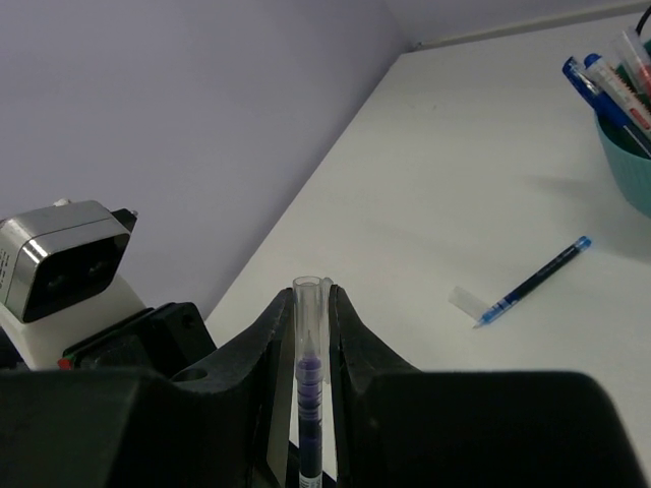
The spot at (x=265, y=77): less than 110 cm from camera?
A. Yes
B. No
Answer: A
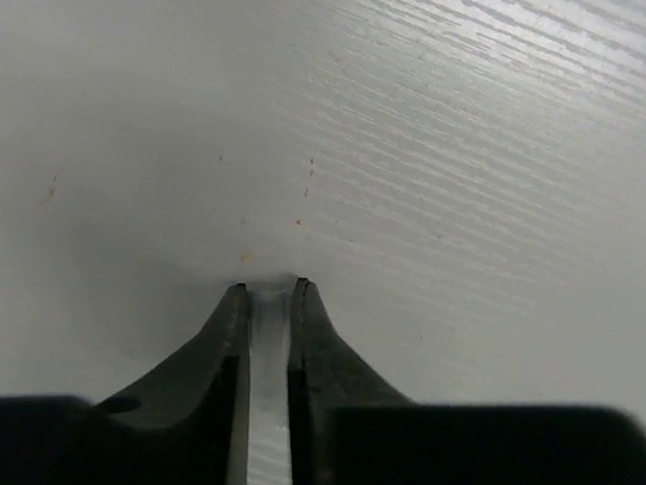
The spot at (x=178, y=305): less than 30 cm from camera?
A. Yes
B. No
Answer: A
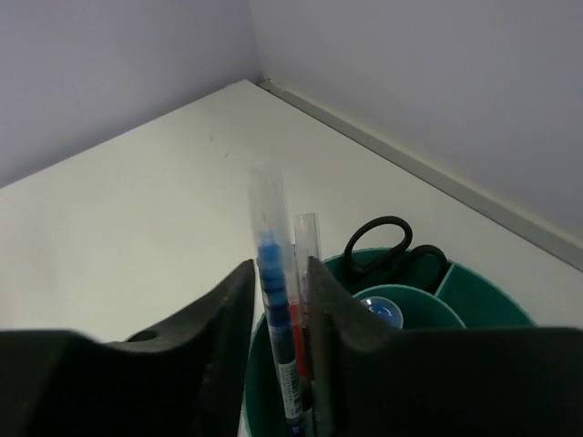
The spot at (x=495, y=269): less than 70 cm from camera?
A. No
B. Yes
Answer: B
